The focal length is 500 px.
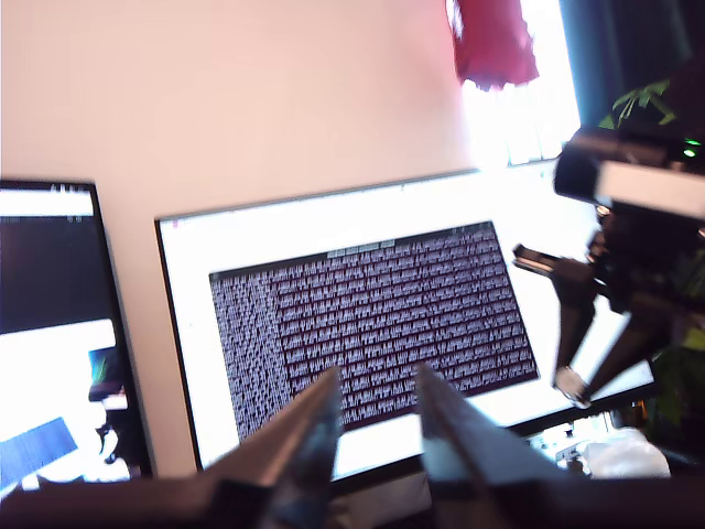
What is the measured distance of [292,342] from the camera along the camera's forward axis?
555 mm

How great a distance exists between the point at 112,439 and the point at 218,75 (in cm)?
53.1

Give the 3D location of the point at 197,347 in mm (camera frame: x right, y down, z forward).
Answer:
(-180, 78, 535)

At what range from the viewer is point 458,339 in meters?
0.59

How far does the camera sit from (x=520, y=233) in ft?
2.13

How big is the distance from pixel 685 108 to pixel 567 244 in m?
0.33

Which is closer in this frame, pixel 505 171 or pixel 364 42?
pixel 505 171

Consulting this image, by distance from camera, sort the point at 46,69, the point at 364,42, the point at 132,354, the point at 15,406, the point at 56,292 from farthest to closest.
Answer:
the point at 364,42, the point at 46,69, the point at 132,354, the point at 56,292, the point at 15,406

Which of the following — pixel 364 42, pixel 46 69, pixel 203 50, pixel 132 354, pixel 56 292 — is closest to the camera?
pixel 56 292

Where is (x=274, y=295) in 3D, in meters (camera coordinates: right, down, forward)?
(-0.103, 0.024, 0.565)

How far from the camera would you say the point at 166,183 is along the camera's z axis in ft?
2.29

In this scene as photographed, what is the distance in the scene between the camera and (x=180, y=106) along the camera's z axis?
73.2cm

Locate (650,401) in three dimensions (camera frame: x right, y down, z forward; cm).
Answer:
(40.6, 18.1, 71.5)

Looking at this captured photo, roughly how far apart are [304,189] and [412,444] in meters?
0.40

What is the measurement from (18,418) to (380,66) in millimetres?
710

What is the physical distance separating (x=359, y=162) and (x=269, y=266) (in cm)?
29.2

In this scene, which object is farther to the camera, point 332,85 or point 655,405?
point 332,85

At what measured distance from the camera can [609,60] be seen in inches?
41.29

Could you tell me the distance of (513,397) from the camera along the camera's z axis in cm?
58.6

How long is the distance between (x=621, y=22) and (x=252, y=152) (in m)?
0.82

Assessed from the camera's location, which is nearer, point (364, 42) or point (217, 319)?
point (217, 319)

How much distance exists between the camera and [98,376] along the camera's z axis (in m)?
0.57

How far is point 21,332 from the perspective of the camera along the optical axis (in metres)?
0.52
